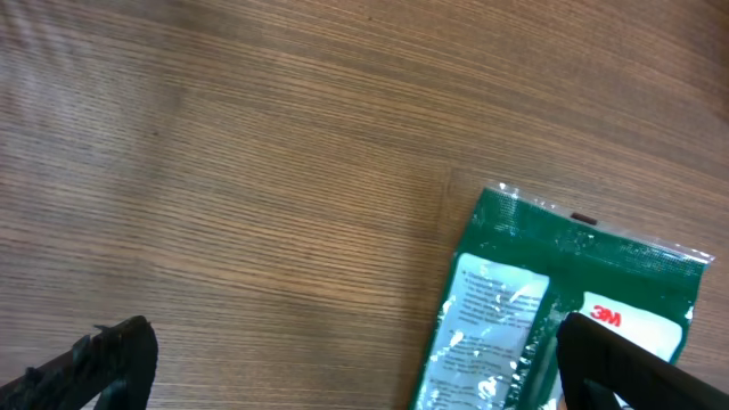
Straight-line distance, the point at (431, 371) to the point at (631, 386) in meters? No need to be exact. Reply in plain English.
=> A string stretched from the point at (431, 371) to the point at (631, 386) would measure 0.17 meters.
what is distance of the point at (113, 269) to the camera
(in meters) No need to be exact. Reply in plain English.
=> Measured from the camera, the point at (113, 269) is 0.19 meters away.
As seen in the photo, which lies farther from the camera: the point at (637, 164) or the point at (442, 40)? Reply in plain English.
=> Looking at the point at (637, 164) and the point at (442, 40), the one further back is the point at (637, 164).
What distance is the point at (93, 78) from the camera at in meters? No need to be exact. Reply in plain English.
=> The z-distance from the camera to the point at (93, 78) is 0.19 meters.
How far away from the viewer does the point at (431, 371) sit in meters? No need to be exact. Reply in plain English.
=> The estimated depth of the point at (431, 371) from the camera is 0.23 meters.
